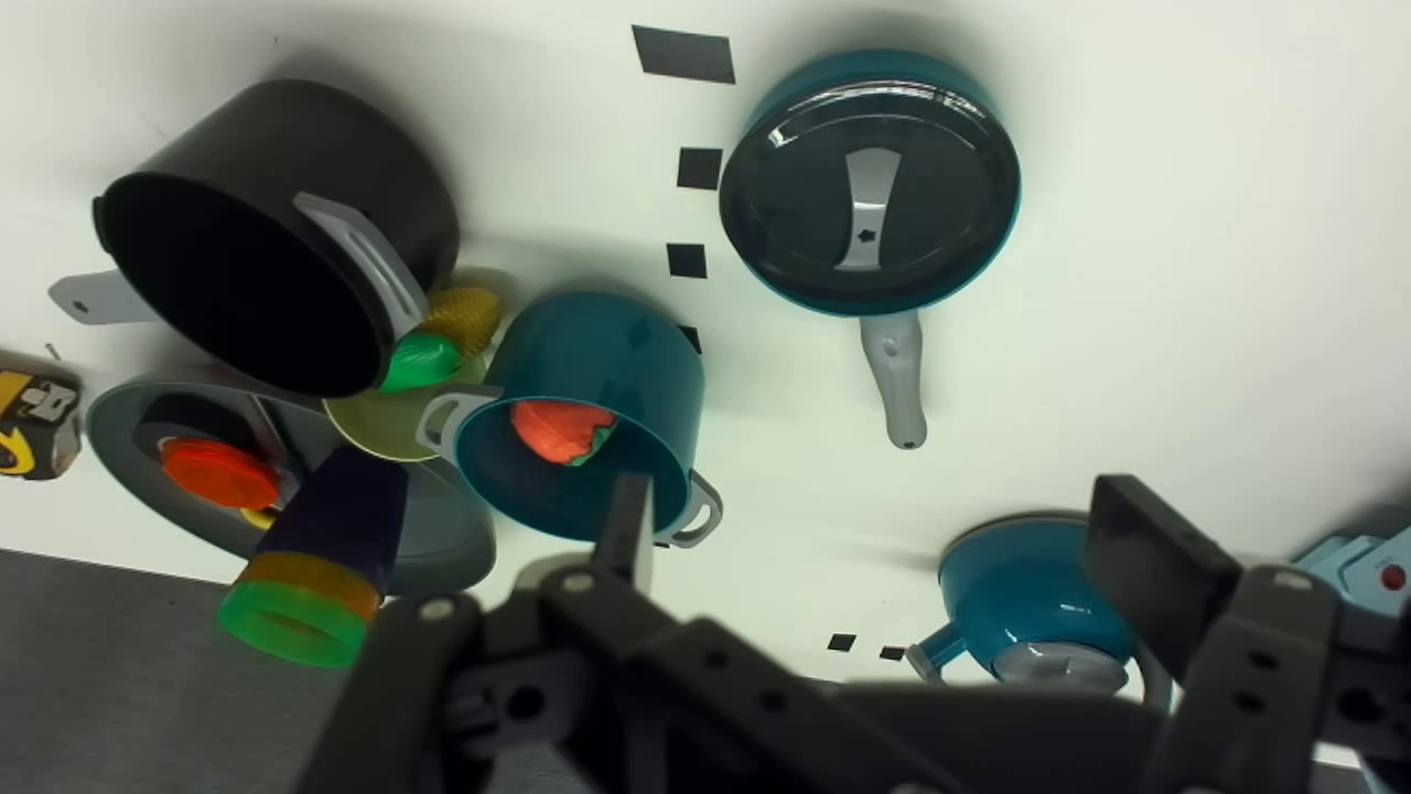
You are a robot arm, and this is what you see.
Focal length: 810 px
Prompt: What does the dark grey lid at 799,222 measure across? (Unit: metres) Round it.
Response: 0.11

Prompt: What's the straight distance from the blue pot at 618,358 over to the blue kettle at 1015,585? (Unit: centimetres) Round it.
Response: 27

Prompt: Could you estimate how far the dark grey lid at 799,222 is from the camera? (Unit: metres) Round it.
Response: 0.33

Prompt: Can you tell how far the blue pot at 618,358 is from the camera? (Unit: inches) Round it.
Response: 14

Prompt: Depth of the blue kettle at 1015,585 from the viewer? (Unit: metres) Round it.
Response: 0.47

